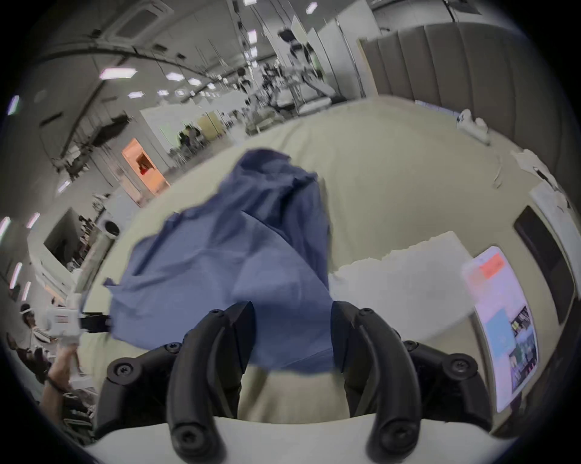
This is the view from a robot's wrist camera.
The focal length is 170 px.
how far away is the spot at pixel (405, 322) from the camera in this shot 9.8 centimeters
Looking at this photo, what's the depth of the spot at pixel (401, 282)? 12.0 centimeters
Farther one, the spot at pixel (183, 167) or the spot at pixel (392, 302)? The spot at pixel (183, 167)
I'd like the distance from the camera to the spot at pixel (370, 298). 12.3 centimeters
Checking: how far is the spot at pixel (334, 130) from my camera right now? 41.5 centimeters
